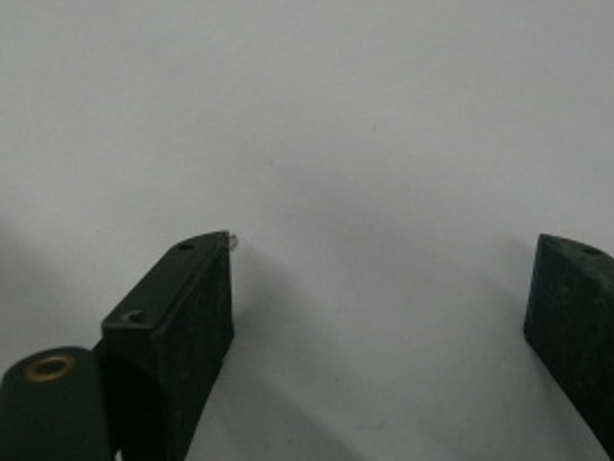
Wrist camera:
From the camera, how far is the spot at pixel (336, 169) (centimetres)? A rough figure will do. 13
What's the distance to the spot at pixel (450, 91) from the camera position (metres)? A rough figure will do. 0.14
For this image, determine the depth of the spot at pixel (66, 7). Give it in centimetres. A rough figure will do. 17
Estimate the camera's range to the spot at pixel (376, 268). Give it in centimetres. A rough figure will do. 11
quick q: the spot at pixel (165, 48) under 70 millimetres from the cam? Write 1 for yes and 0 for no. 0
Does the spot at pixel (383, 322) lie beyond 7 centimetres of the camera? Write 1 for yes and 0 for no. 1
